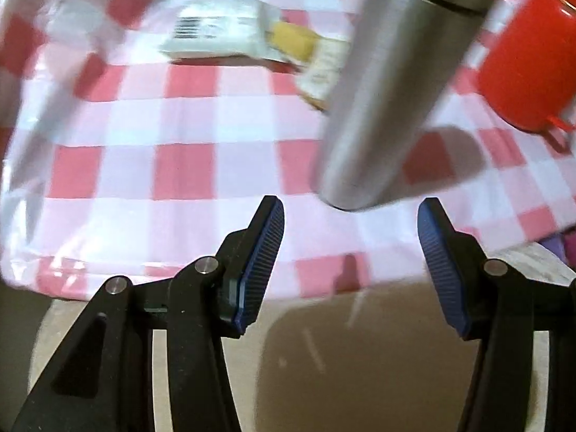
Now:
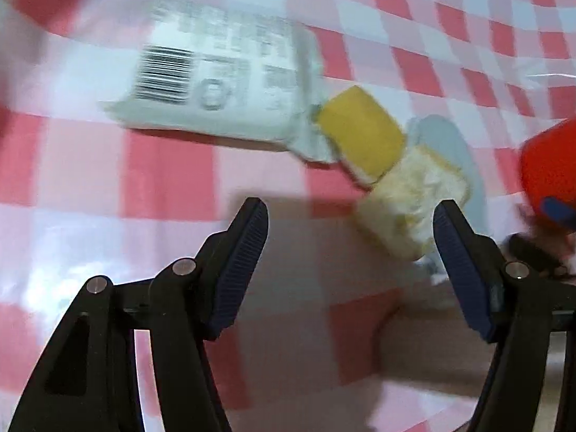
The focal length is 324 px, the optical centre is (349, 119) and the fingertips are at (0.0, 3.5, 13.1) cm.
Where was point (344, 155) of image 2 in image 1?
[287, 55]
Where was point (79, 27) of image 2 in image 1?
[144, 26]
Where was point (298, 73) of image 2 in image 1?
[256, 19]
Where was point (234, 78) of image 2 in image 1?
[222, 23]
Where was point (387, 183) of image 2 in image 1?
[310, 62]
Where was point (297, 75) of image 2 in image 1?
[256, 19]
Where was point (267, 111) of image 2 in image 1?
[240, 35]
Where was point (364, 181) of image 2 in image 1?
[299, 65]
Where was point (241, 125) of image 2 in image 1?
[226, 44]
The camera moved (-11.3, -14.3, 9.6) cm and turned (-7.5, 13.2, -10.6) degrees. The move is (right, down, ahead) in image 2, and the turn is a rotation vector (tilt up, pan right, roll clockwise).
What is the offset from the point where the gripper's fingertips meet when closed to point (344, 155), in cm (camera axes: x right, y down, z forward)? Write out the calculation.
In image 1: (287, 55)
Lens distortion: small
With the camera's turn undone = (287, 55) rotated by (7.5, -13.2, 10.6) degrees = (220, -16)
Disparity in y = -16 - 155 = -171 px
Pixels from centre = -16 - 119 = -135 px
Depth = (focal length * move down - pixels from centre * move ahead) / disparity = (324 * (-14.3) - (-135) * 9.6) / (-171) = (-4633.2 - (-1296)) / (-171) = -3337.2 / (-171) = 19.5 cm
Right of the camera = (x - centre x) * depth / focal length = (344 - 349) * 19.5 / 324 = -0.3 cm
Down from the camera = (y - centre y) * depth / focal length = (155 - 119) * 19.5 / 324 = 2.2 cm
Offset = (right, down, depth) - fingertips = (-0.3, 2.2, 19.5) - (0.0, 3.5, 13.1) = (-0.3, -1.3, 6.4) cm
Is that point where the fingertips would close? no
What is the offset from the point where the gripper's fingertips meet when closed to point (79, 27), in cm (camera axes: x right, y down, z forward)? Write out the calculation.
In image 1: (144, 26)
Lens distortion: too large to triangulate
Estimated depth ≈ 15.2 cm
Right of the camera ≈ -17.8 cm
Down from the camera ≈ -6.1 cm
Offset = (right, down, depth) - fingertips = (-17.8, -6.1, 15.2) - (0.0, 3.5, 13.1) = (-17.8, -9.6, 2.1) cm
Is that point where the fingertips would close? no
